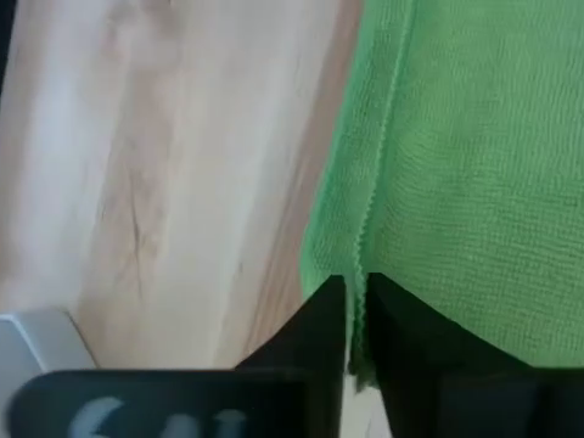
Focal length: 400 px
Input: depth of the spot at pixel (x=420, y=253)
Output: 13.4 centimeters.
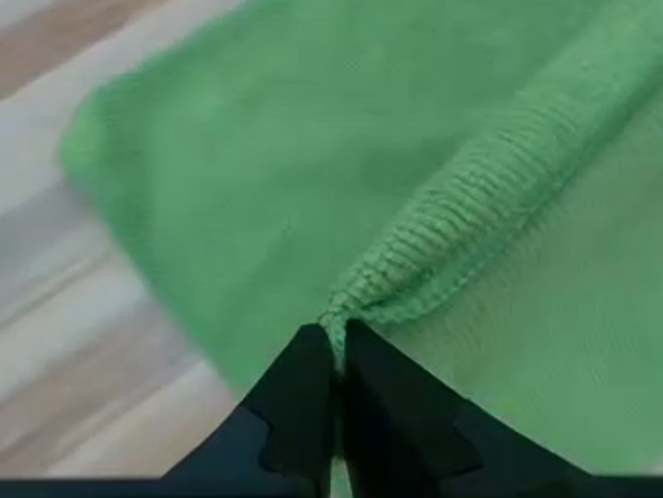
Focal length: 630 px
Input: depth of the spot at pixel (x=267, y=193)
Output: 22.8 centimeters.
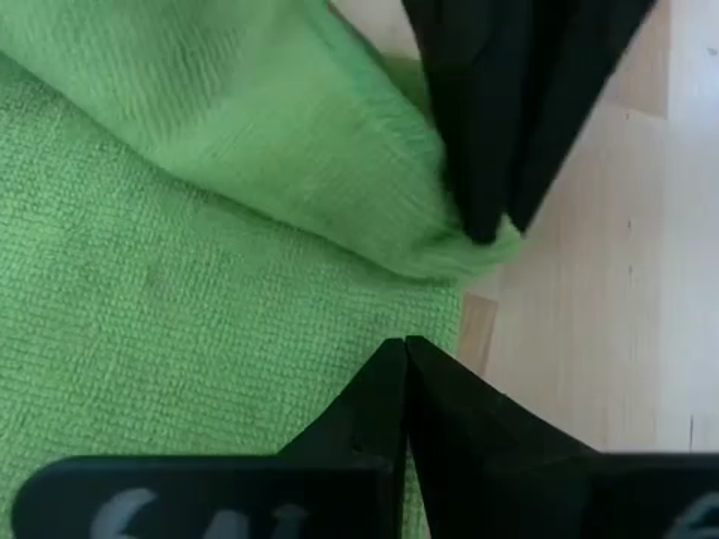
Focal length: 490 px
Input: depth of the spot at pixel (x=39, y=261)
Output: 11.1 centimeters.
